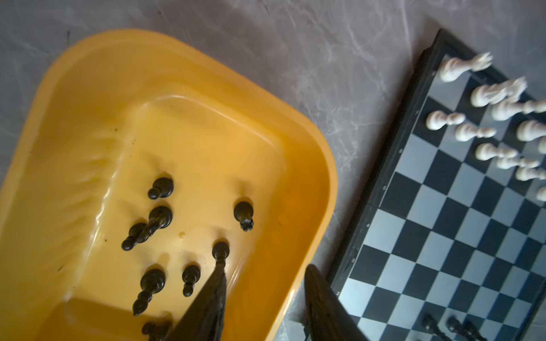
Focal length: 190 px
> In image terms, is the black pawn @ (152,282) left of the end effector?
yes
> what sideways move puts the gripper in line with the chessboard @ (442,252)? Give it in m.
right 0.195 m
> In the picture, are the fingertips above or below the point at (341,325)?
above
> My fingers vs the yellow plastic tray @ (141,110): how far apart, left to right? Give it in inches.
left 3.8 in
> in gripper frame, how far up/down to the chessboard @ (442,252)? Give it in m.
down 0.084 m
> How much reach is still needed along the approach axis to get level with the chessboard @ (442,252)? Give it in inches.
3.3 in
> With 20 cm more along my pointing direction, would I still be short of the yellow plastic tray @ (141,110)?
no
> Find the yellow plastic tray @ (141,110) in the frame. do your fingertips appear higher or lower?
lower
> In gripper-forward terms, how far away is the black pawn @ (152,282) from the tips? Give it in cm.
4.6 cm
